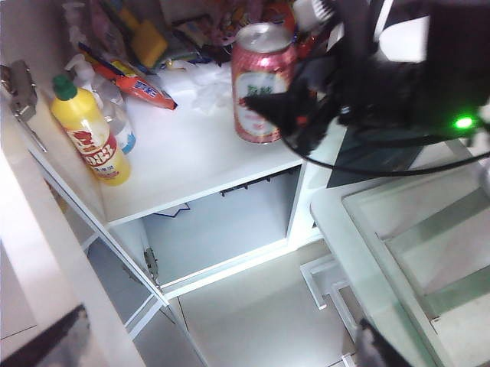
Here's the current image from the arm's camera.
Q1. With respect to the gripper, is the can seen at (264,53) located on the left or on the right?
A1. right

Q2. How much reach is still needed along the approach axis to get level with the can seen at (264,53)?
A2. 28.6 cm

